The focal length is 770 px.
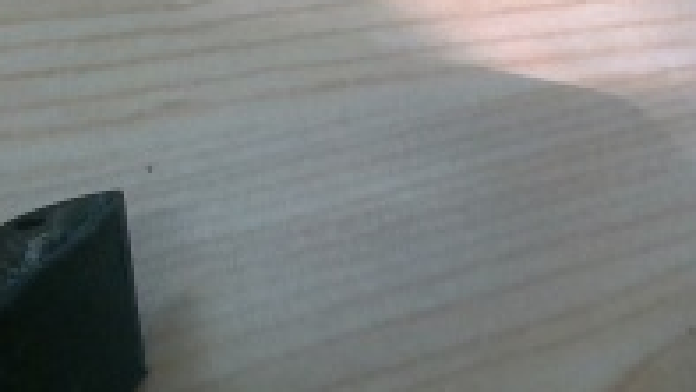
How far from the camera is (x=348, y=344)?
100 mm

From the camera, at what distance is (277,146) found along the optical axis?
0.372 ft

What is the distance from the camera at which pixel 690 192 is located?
104 millimetres

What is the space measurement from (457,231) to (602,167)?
0.076 ft

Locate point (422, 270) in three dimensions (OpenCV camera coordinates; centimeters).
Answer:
(1.0, 1.0, 10.3)

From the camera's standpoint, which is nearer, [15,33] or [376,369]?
[376,369]

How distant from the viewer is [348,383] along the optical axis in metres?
0.098

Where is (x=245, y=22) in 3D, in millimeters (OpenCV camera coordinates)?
(-16, -27, 124)

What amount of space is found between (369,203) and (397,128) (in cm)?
1.3

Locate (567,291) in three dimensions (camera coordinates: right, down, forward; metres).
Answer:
(0.029, 0.013, 0.100)

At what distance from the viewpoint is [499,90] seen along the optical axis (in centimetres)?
11.4

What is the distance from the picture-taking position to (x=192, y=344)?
0.335 feet

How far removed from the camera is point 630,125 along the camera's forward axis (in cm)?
10.9

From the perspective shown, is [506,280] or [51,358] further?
[506,280]

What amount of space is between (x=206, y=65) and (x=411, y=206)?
4.0cm

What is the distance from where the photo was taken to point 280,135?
0.114 metres

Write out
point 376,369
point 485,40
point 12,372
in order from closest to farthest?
point 12,372 < point 376,369 < point 485,40

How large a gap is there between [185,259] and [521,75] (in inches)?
2.19

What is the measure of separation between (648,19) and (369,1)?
4.4 centimetres

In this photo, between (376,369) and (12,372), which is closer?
(12,372)

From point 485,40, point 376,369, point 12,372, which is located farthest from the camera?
point 485,40

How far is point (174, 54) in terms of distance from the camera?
0.122m

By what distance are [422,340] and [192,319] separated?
3.0 centimetres
